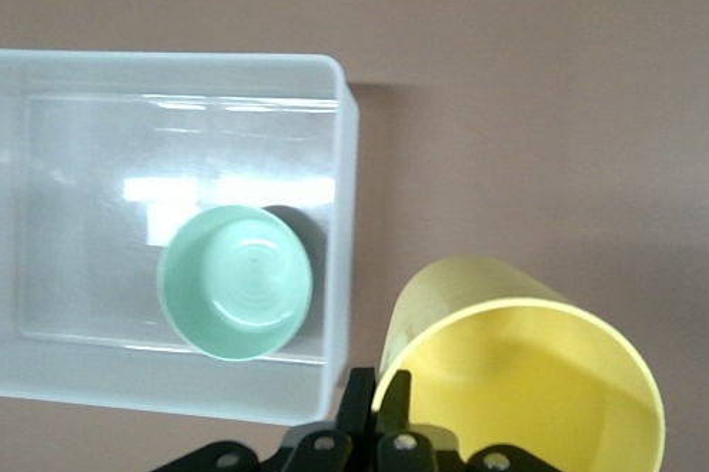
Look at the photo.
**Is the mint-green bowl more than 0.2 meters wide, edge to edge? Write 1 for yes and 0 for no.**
0

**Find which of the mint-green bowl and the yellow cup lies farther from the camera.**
the mint-green bowl

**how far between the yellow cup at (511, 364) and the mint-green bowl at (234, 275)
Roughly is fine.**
approx. 0.31 meters

